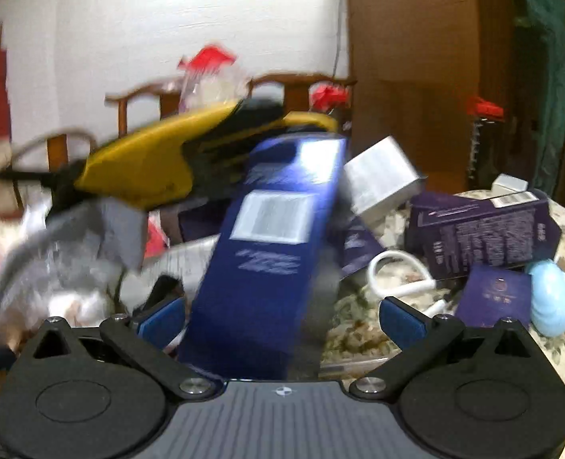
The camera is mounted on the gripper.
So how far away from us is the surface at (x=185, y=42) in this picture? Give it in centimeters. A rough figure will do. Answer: Roughly 104 centimeters.
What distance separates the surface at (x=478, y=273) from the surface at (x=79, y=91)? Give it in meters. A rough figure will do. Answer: It comes to 1.54 meters.
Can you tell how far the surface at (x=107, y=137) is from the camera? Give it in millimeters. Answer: 1160 millimeters.
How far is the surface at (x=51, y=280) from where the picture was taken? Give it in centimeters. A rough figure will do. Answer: Depth: 16 centimeters.
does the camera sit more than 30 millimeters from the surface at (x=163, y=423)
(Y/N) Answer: Y
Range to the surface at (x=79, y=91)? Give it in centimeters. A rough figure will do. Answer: That's 104 centimeters.
